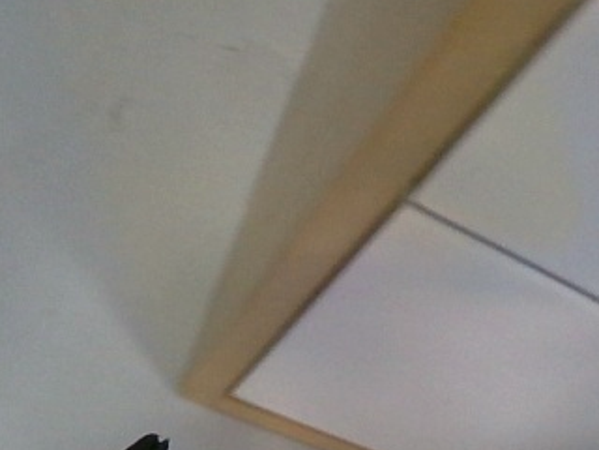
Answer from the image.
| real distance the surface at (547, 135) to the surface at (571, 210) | 1.7 centimetres. |
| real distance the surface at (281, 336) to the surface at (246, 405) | 4.8 centimetres. |
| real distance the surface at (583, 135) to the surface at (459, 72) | 2.1 centimetres. |
